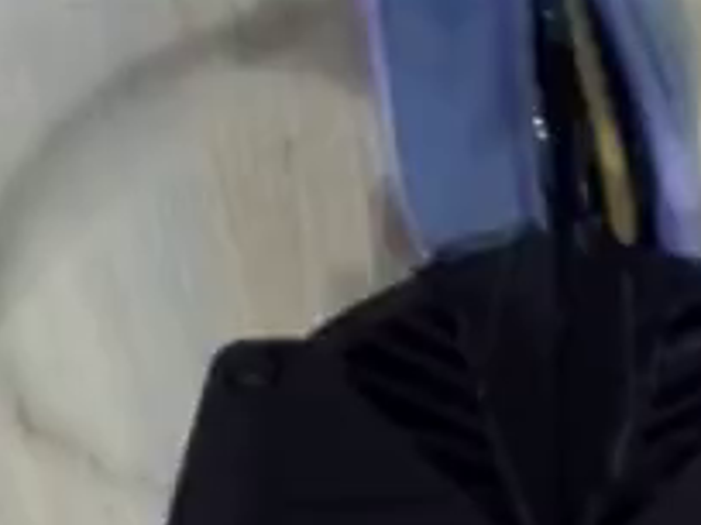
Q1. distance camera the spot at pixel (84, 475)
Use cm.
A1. 41.5 centimetres

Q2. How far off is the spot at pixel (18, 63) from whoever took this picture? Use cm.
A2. 38.7 centimetres

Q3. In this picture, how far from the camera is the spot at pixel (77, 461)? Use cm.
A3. 41.4 centimetres

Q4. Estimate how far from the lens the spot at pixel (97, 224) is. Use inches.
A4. 15.7 inches

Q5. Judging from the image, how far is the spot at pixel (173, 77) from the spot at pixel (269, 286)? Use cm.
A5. 7.1 centimetres

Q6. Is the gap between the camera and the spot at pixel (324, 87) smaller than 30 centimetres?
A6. no

